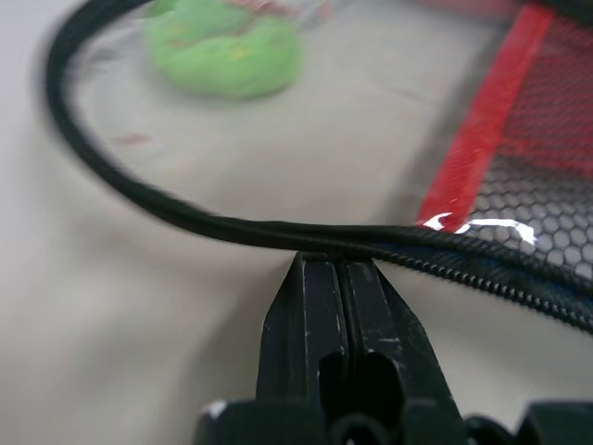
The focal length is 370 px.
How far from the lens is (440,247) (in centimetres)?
7.5

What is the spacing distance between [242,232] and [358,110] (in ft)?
0.269

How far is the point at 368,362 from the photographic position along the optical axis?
0.196 ft

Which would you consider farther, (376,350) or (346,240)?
(346,240)

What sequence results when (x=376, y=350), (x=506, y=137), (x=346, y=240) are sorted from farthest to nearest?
(x=506, y=137) → (x=346, y=240) → (x=376, y=350)

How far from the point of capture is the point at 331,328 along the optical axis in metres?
0.063

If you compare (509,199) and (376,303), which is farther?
(509,199)

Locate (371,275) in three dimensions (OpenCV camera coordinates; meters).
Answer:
(0.015, 0.010, 0.072)

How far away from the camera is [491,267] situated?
0.073 metres

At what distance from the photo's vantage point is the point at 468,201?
0.093 meters

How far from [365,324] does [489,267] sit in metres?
0.030

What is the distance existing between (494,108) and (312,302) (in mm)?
91

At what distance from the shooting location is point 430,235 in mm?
75

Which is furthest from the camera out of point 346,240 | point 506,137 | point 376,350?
point 506,137

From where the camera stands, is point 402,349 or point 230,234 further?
point 230,234

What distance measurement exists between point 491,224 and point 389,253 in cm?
3.1

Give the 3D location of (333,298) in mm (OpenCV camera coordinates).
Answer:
(7, 14, 68)

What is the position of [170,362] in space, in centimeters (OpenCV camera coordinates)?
(-3.0, 3.3, 8.7)

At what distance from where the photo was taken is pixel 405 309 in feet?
0.223

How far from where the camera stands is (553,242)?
0.289ft

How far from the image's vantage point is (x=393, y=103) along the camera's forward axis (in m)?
0.142
